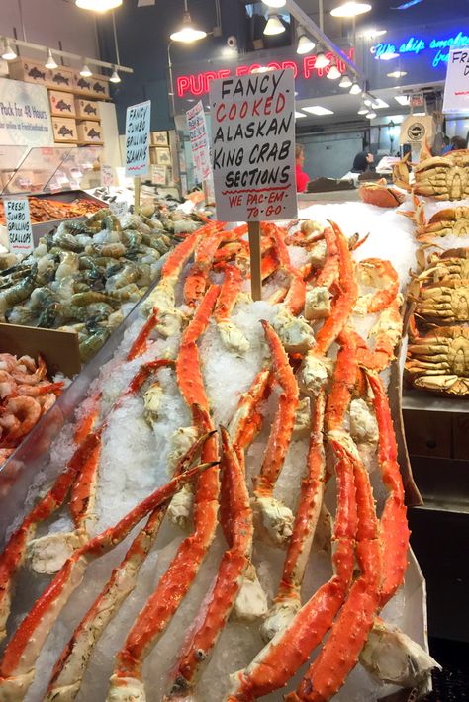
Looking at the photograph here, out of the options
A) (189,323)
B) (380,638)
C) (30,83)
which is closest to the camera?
(380,638)

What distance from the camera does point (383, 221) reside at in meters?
3.13

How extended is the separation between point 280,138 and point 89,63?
11133 millimetres

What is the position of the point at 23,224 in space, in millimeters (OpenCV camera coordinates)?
(-1326, -792, 3465)

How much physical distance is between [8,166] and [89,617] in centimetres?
606

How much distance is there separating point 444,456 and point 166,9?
45.2 ft

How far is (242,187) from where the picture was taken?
2045mm

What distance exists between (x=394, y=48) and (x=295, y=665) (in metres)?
12.8

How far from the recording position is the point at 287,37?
12172 millimetres

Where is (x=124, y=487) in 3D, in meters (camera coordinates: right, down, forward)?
(-0.30, 0.37, 1.51)

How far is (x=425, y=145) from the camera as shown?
139 inches

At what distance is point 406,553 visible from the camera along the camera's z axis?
3.91ft

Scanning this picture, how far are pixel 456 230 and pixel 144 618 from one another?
2.57 meters

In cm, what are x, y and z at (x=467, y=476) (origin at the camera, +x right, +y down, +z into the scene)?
(86, 46, 204)

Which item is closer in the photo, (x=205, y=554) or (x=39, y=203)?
(x=205, y=554)

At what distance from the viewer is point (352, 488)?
1.23 meters

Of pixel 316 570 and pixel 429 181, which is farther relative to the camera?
pixel 429 181

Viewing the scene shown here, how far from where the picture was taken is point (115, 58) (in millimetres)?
13242

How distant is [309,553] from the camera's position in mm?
1188

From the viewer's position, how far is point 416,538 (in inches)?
81.2

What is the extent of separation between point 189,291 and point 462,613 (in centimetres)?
164

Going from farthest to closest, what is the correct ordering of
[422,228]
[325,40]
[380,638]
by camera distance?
[325,40] → [422,228] → [380,638]

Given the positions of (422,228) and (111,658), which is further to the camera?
(422,228)
